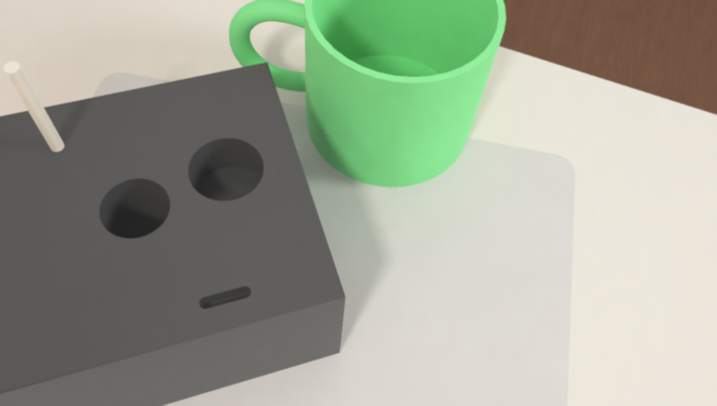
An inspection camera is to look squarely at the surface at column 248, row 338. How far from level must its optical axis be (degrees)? 0
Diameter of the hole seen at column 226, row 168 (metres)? 0.03
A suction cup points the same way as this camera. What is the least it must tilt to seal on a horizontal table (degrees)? 30
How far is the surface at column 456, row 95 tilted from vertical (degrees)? 0
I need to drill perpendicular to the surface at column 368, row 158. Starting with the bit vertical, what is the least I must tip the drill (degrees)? 90
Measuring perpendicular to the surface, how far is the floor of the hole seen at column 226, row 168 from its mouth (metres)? 0.02
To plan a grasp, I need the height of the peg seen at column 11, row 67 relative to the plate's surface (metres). 0.04
